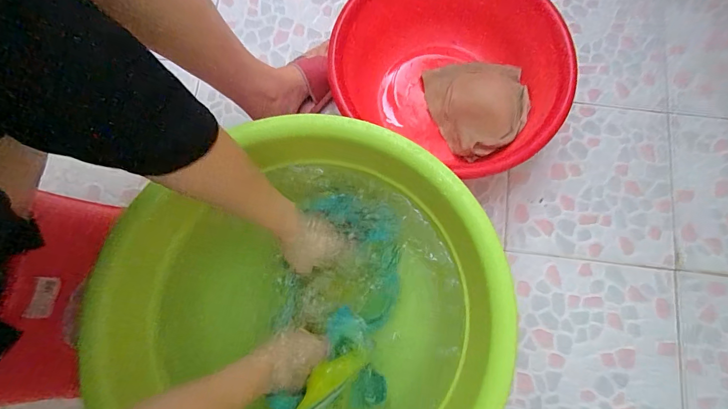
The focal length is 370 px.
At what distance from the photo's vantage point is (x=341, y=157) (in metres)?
0.52

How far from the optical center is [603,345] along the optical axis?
22.61 inches

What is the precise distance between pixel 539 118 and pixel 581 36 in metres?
0.25

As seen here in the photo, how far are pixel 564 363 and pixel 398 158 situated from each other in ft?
1.41

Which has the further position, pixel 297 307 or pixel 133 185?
pixel 133 185

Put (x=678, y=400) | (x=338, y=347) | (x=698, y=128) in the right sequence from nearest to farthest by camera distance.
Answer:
(x=338, y=347) < (x=678, y=400) < (x=698, y=128)

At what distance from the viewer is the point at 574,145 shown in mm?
665

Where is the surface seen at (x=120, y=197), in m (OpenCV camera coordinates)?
(-0.419, -0.011, 0.669)

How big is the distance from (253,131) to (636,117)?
0.68 metres

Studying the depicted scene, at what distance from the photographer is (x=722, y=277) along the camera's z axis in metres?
0.58

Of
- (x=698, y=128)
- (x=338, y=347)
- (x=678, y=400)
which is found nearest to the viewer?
(x=338, y=347)

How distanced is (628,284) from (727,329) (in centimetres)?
16.2

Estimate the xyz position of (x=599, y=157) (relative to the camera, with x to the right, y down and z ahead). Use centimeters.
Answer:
(43.1, -8.6, 65.3)

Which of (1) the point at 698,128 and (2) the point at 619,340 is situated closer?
(2) the point at 619,340

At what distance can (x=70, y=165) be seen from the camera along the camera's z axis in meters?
0.65

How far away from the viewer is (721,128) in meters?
0.64

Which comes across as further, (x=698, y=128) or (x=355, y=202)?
(x=698, y=128)

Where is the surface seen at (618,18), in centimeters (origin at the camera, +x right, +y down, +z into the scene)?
(49.8, -36.4, 70.2)

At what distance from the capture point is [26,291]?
1.562 ft

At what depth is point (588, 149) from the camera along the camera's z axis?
2.163ft

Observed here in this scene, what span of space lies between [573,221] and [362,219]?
15.19 inches

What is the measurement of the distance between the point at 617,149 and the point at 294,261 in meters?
0.60

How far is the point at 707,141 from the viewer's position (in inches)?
25.32
